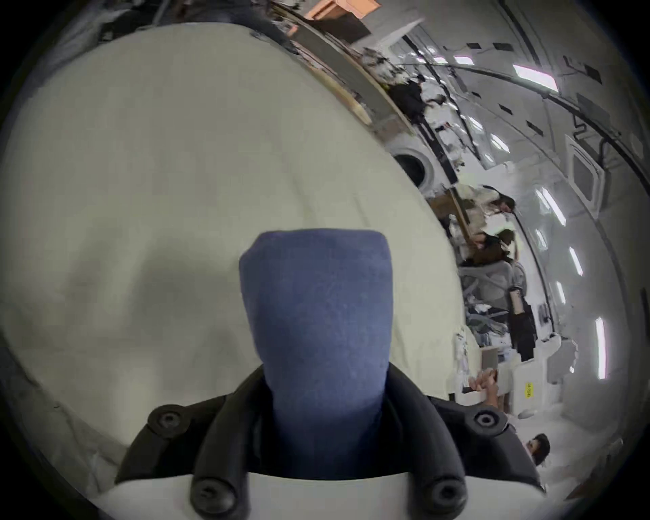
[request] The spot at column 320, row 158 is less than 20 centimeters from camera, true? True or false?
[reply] false
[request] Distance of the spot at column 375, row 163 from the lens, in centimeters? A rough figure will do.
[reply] The spot at column 375, row 163 sits about 61 centimeters away.
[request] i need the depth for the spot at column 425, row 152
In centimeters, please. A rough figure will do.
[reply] About 108 centimeters.
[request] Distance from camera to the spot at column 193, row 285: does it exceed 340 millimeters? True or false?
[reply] false
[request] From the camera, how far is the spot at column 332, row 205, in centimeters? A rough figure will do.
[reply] 34 centimeters or so.
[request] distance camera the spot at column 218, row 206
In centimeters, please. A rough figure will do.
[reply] 19 centimeters from the camera.
